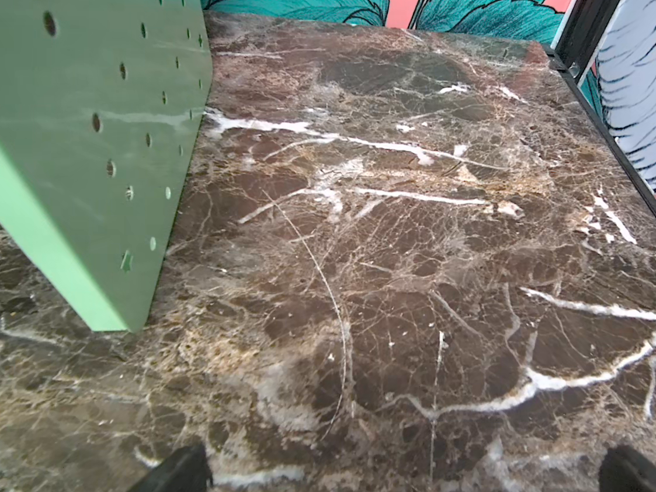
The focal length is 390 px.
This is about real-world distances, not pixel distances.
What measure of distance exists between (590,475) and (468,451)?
52 mm

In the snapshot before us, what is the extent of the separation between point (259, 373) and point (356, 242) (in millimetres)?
79

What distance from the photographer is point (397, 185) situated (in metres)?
0.24

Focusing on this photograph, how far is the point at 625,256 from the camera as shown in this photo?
0.685ft

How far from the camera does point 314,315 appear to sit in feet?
0.62

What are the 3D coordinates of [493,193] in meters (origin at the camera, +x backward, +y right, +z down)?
(-0.238, 0.107, -0.032)

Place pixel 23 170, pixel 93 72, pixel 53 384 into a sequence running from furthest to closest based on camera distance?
pixel 53 384 > pixel 93 72 > pixel 23 170

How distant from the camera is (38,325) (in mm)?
190

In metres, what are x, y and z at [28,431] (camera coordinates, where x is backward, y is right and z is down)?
(-0.165, -0.105, 0.062)

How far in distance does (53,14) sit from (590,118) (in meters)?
0.34

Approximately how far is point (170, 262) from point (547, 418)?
7.37 inches

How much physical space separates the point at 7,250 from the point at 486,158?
266 mm

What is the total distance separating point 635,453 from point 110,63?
191 mm

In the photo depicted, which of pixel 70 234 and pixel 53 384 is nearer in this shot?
pixel 70 234

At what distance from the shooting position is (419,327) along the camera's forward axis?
185 mm

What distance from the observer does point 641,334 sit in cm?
18.0

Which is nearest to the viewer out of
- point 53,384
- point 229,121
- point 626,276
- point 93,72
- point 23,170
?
point 23,170

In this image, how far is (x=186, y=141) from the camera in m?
0.24

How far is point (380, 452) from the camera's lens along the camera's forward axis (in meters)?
0.15

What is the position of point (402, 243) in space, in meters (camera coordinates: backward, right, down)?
(-0.215, 0.042, -0.001)

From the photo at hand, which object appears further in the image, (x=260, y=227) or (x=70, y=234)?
(x=260, y=227)

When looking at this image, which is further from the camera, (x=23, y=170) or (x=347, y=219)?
(x=347, y=219)

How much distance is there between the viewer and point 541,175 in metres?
0.25
